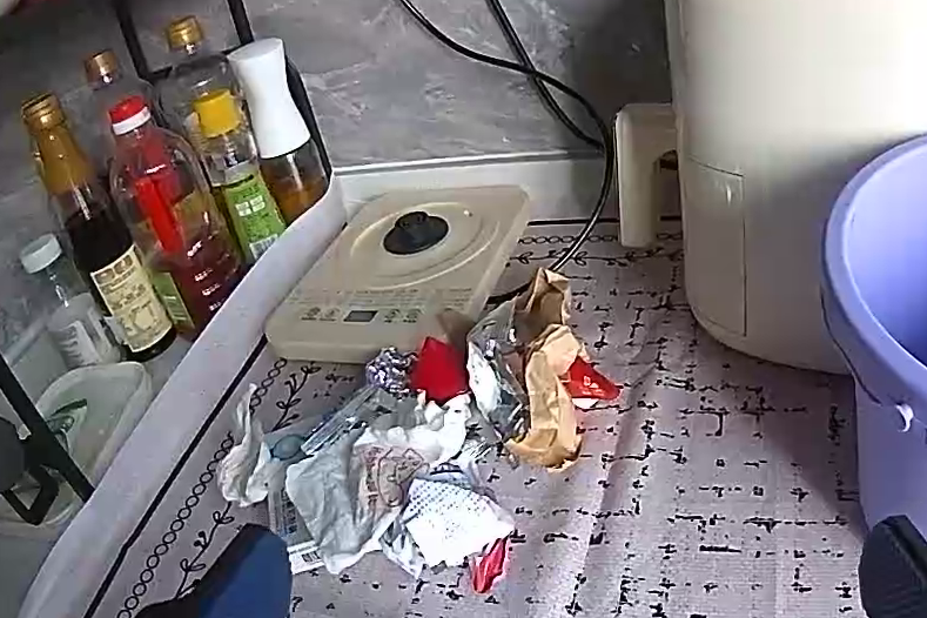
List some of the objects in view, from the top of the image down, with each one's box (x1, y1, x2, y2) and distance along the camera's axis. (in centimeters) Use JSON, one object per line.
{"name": "sauce bottle", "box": [157, 15, 235, 148], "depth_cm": 56.9}
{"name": "sauce bottle", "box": [228, 38, 329, 224], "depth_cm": 62.1}
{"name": "sauce bottle", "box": [66, 49, 133, 167], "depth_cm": 54.6}
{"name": "sauce bottle", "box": [193, 88, 286, 262], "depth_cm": 55.9}
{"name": "sauce bottle", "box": [21, 94, 174, 360], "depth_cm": 51.0}
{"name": "sauce bottle", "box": [109, 95, 243, 331], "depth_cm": 50.1}
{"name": "sauce bottle", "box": [19, 234, 121, 369], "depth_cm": 52.8}
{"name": "crumpled wrapper", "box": [466, 267, 584, 469], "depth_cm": 39.9}
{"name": "crumpled wrapper", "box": [217, 384, 281, 508], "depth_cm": 40.4}

